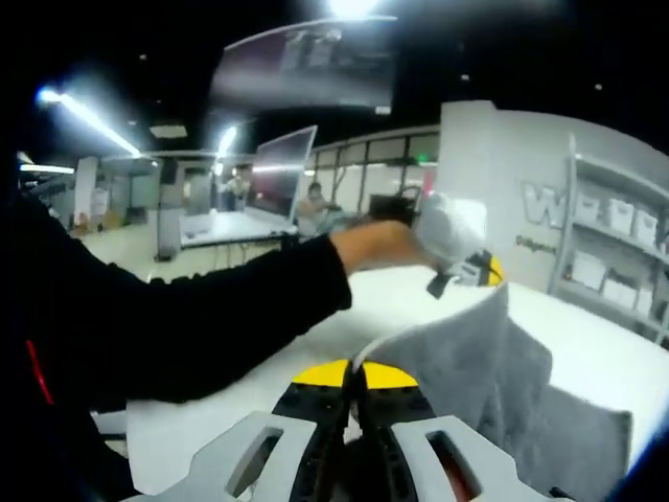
distance from camera to the screen @ (x=280, y=167)?
[a] 0.34 meters [b] 0.84 meters [c] 1.33 meters [d] 0.53 meters
d
Would point (x=338, y=222) be more than 5 meters from the camera in this shot?
[a] Yes [b] No
b
what is distance of point (x=261, y=401) to the camera
[a] 0.19 meters [b] 0.12 meters
a
Can you tell if point (x=431, y=141) is closer to the camera than point (x=395, y=156)?
[a] Yes [b] No
a
Given point (x=331, y=182) and point (x=409, y=161), return the one farther from the camera.
[a] point (x=331, y=182) [b] point (x=409, y=161)
a
What's the depth to point (x=330, y=98)?
[a] 0.43 meters [b] 0.77 meters
a
Next, the distance between the screen @ (x=280, y=167) and point (x=395, y=156).
[a] 10.60 meters [b] 17.42 meters [c] 6.45 meters [d] 3.93 meters
d
From point (x=409, y=161), how far is point (x=261, y=401)?
[a] 4.17 meters [b] 24.33 meters [c] 7.50 meters [d] 13.51 meters
a
